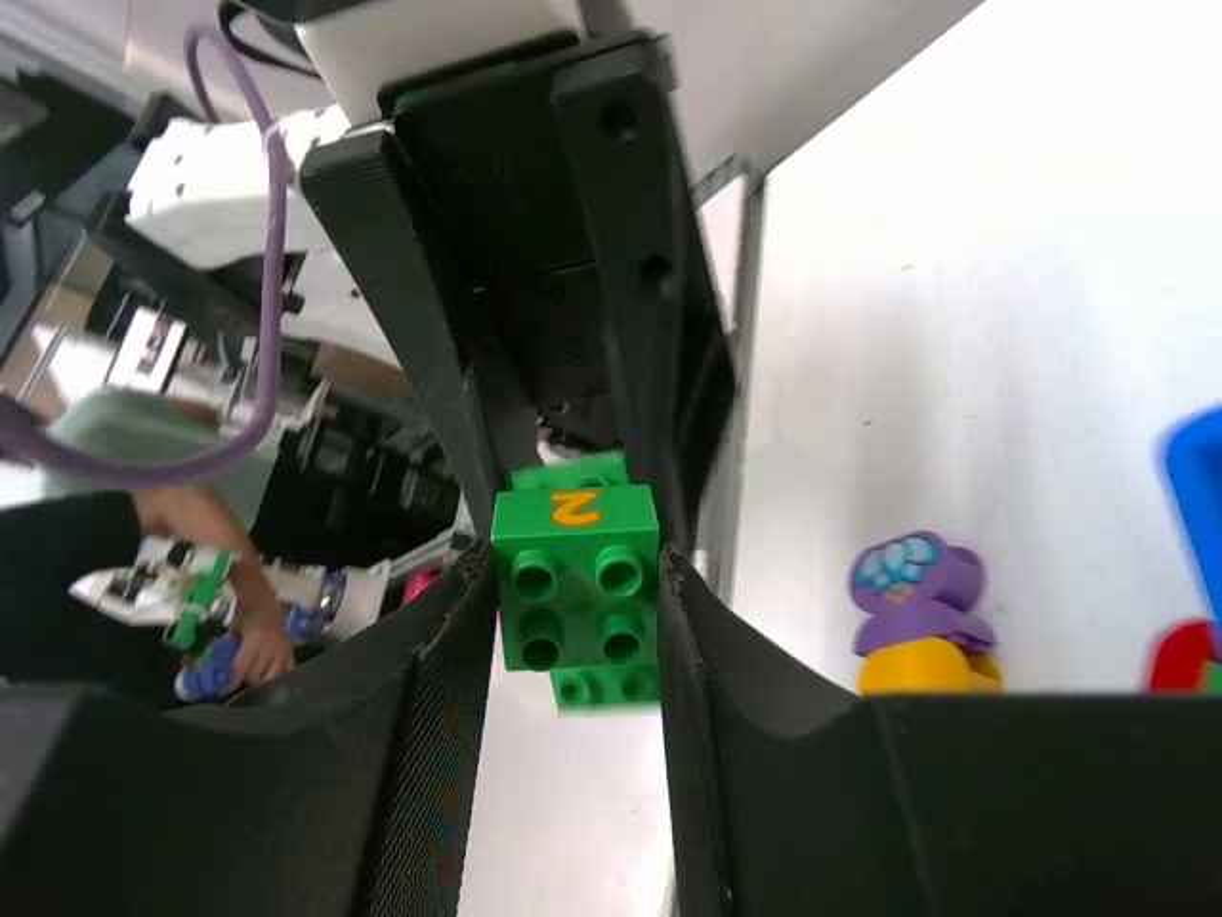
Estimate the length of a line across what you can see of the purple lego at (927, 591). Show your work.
True span ≈ 6.4 cm
Endpoints: (852, 593), (980, 591)
Apparent span = √((980 − 852)² + (593 − 591)²) = 128 px
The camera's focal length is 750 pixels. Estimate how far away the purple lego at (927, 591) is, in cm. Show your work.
Depth = focal length × true span / apparent span = 750 × 6.4 / 128 = 37.5 cm
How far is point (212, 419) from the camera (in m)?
2.558
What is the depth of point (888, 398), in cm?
48.6
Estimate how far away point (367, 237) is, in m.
0.169
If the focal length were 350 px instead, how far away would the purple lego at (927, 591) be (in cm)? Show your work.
Depth = focal length × true span / apparent span = 350 × 6.4 / 128 = 17.5 cm
